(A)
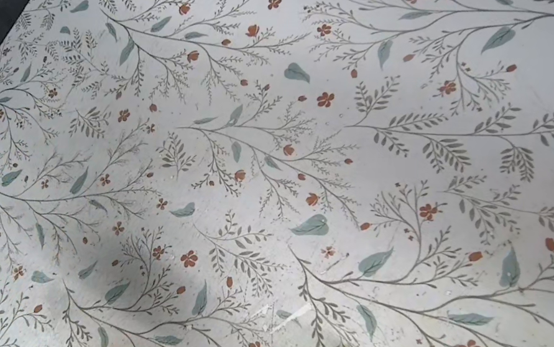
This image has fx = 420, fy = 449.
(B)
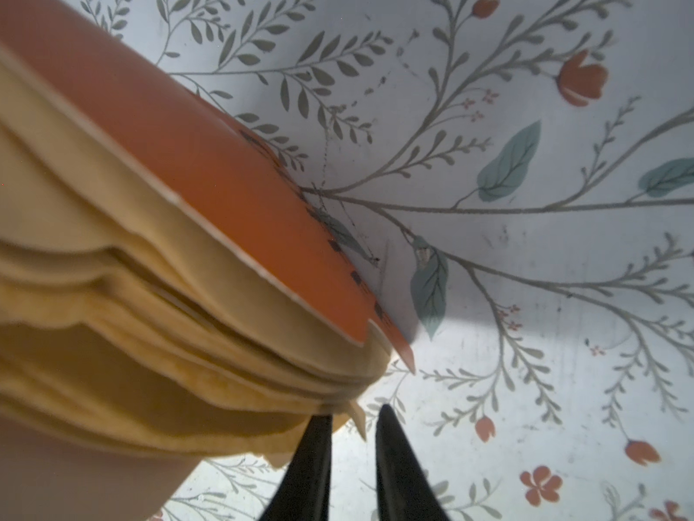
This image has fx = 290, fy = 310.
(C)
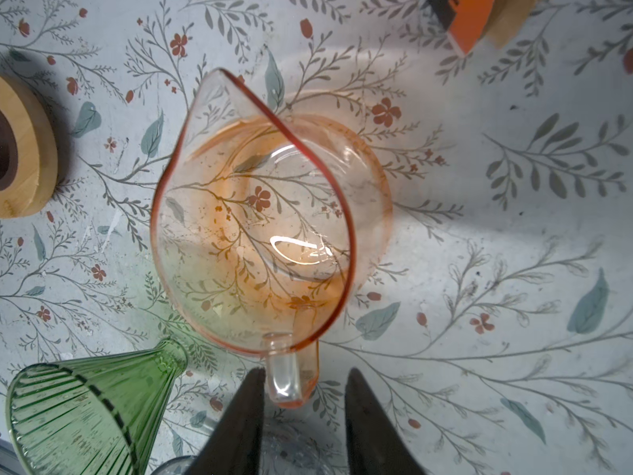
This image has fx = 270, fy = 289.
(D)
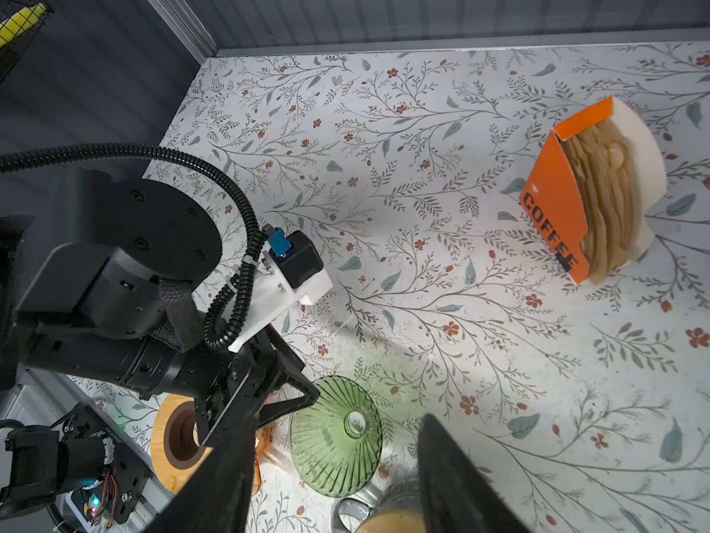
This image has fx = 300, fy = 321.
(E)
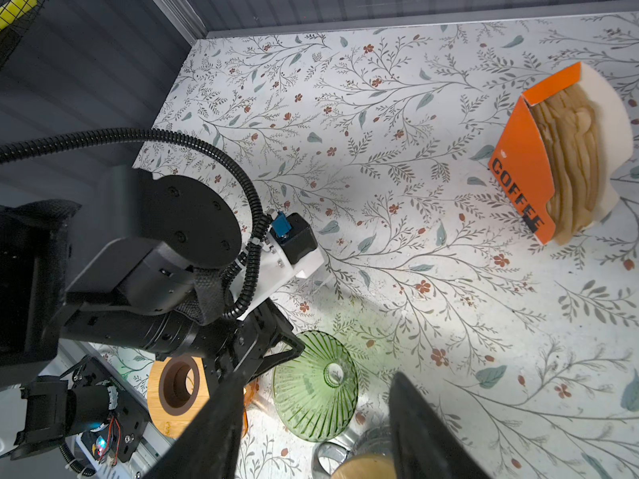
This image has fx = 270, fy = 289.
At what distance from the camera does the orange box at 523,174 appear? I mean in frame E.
11.0 inches.
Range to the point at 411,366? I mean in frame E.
12.6 inches.
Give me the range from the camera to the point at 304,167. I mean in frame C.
6.5 inches.
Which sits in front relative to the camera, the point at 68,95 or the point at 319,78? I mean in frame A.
The point at 319,78.
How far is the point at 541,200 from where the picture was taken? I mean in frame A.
14.1 inches.
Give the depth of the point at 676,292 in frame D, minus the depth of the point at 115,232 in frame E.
7.5 inches.
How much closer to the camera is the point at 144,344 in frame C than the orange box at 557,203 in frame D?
3.0 inches.
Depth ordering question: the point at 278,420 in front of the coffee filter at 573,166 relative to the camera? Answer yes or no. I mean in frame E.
No.
